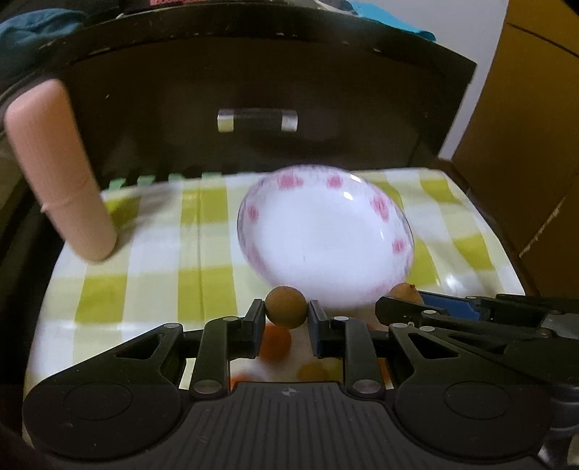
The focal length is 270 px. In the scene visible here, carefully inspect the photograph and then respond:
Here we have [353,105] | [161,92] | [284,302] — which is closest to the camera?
[284,302]

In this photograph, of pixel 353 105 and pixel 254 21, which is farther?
pixel 353 105

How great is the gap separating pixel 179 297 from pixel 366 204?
0.234 metres

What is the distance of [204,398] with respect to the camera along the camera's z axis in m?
0.057

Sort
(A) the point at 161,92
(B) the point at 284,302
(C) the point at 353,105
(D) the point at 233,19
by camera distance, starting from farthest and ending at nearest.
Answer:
(C) the point at 353,105
(A) the point at 161,92
(D) the point at 233,19
(B) the point at 284,302

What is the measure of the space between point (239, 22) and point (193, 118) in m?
0.127

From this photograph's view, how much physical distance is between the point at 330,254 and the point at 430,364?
0.220 meters

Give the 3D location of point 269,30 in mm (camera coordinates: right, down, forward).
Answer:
(-20, -218, 211)

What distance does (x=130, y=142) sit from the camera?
0.938 feet

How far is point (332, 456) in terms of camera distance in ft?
0.129

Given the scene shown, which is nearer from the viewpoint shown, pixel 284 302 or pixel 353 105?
pixel 284 302

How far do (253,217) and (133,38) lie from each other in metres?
0.245

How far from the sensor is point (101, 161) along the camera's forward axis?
29.4 cm

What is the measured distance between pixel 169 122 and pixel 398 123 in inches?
11.50

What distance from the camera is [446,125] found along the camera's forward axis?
31.8 centimetres

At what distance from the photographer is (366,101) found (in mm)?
289

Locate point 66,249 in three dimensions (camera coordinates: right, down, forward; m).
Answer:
(-0.266, 0.005, 0.245)

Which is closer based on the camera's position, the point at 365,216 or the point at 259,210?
the point at 259,210

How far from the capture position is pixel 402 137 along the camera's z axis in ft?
1.098

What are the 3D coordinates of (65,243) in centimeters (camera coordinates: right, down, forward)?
(-27.4, -0.3, 25.0)

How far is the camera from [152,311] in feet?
0.742

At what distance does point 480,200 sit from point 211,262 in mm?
874

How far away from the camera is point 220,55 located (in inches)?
8.94
